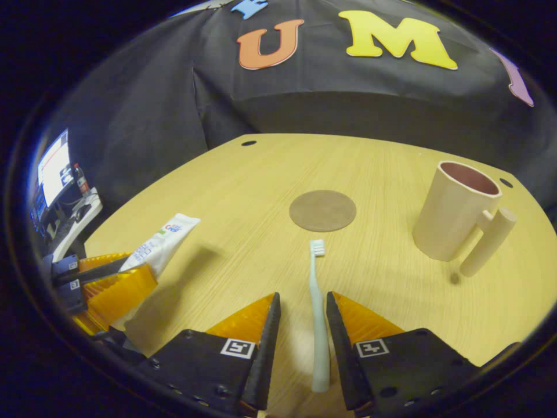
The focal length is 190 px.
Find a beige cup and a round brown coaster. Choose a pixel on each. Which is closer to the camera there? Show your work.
Beige cup: at (455, 211), depth ≈ 13.1 cm
Round brown coaster: at (322, 211), depth ≈ 25.6 cm
Compare the depths: 13.1 < 25.6
Closer to the camera: beige cup
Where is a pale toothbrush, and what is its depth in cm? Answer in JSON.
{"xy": [316, 307], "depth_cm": 14.0}
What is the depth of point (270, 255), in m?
0.198
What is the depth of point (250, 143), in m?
0.590
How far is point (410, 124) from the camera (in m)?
0.446
